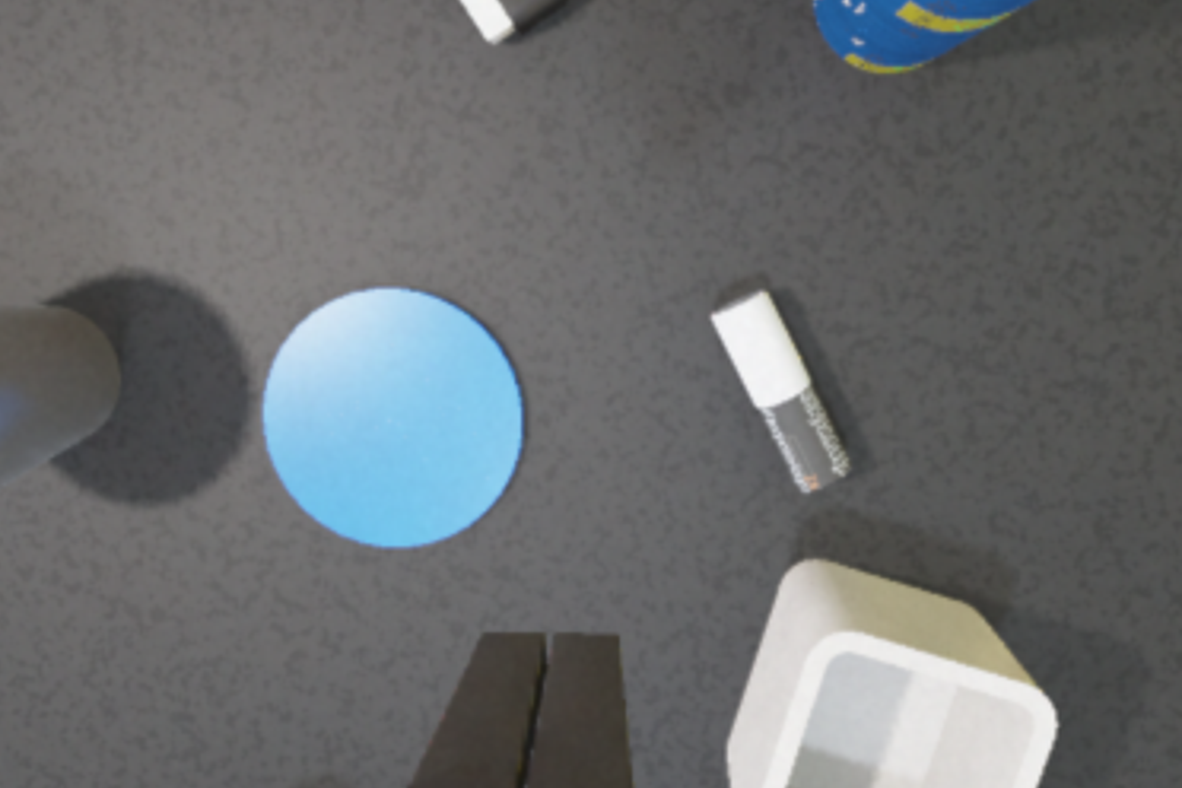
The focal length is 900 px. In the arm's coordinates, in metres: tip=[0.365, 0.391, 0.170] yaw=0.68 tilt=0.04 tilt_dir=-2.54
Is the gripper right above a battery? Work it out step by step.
Battery: at (783, 392)
Spot straight below the gripper: (624, 390)
Offset right in the image ~ 0.056 m
Offset up in the image ~ 0.005 m
Image right, in the arm's axes = (cos(yaw), sin(yaw)) = (cos(0.68), sin(0.68)) = (0.778, 0.629)
Image up, in the arm's axes = (-sin(yaw), cos(yaw)) = (-0.629, 0.778)
Move = offset right * image right + offset up * image up = 0.056 * (0.778, 0.629) + 0.005 * (-0.629, 0.778) = (0.040, 0.039) m
Goal = tip + move = (0.365, 0.391) + (0.040, 0.039) = (0.405, 0.430) m
Distance to move = sqrt(0.040**2 + 0.039**2) = 0.056 m
Lined up (within 0.02 m)? 0.056 >= 0.02, so no
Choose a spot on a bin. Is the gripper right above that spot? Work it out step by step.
Bin: at (888, 754)
Spot straight below the gripper: (624, 390)
Offset right in the image ~ 0.100 m
Offset up in the image ~ -0.137 m
Image right, in the arm's axes = (cos(yaw), sin(yaw)) = (cos(0.68), sin(0.68)) = (0.778, 0.629)
Image up, in the arm's axes = (-sin(yaw), cos(yaw)) = (-0.629, 0.778)
Move = offset right * image right + offset up * image up = 0.100 * (0.778, 0.629) + (-0.137) * (-0.629, 0.778) = (0.164, -0.044) m
Goal = tip + move = (0.365, 0.391) + (0.164, -0.044) = (0.529, 0.347) m
Distance to move = sqrt(0.164**2 + (-0.044)**2) = 0.170 m
Lined up (within 0.02 m)? 0.170 >= 0.02, so no
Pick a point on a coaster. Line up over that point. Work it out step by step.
Coaster: at (392, 417)
Spot straight below the gripper: (624, 390)
Offset right in the image ~ -0.087 m
Offset up in the image ~ -0.011 m
Image right, in the arm's axes = (cos(yaw), sin(yaw)) = (cos(0.68), sin(0.68)) = (0.778, 0.629)
Image up, in the arm's axes = (-sin(yaw), cos(yaw)) = (-0.629, 0.778)
Move = offset right * image right + offset up * image up = -0.087 * (0.778, 0.629) + (-0.011) * (-0.629, 0.778) = (-0.061, -0.063) m
Goal = tip + move = (0.365, 0.391) + (-0.061, -0.063) = (0.304, 0.328) m
Distance to move = sqrt((-0.061)**2 + (-0.063)**2) = 0.088 m
Lined up to begin with (within 0.02 m)? 0.088 >= 0.02, so no
